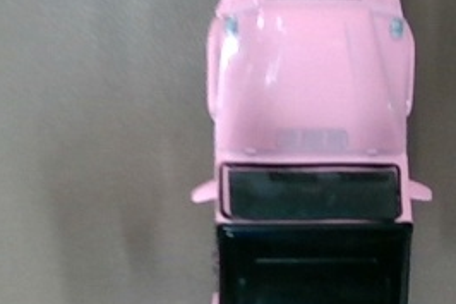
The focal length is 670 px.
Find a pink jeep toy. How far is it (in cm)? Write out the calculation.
Position in the image: (311, 212)
Edge pixels: (218, 230), (408, 230)
Apparent size = 408 − 218 = 190 px
Real size ≈ 4.1 cm
Depth = focal length × real size / apparent size = 670 × 4.1 / 190 = 14.5 cm
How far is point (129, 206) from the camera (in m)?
0.193
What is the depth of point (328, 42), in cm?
14.9
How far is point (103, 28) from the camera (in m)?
0.182
